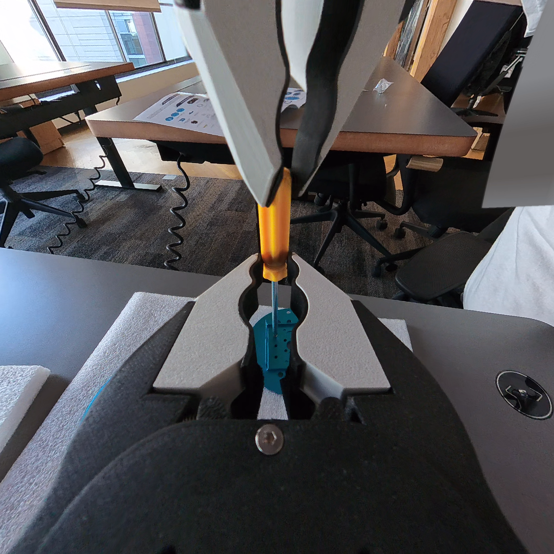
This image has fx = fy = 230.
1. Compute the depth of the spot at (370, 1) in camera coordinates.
66 millimetres
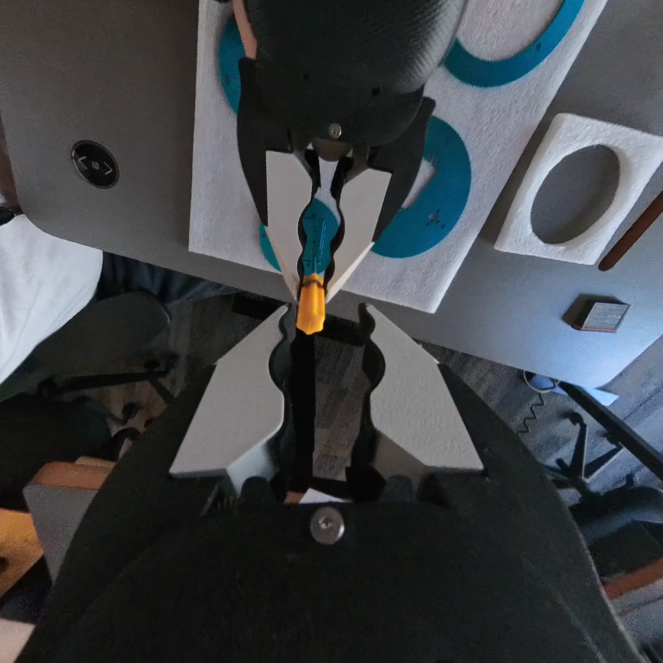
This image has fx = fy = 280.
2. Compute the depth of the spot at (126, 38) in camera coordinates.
198 millimetres
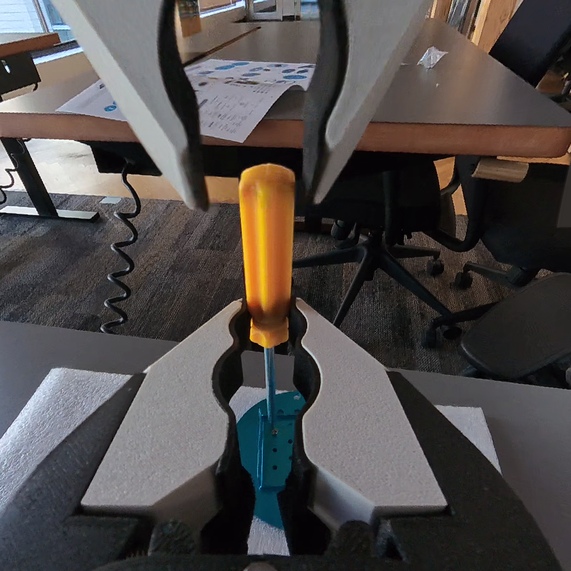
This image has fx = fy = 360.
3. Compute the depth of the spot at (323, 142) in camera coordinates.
88 millimetres
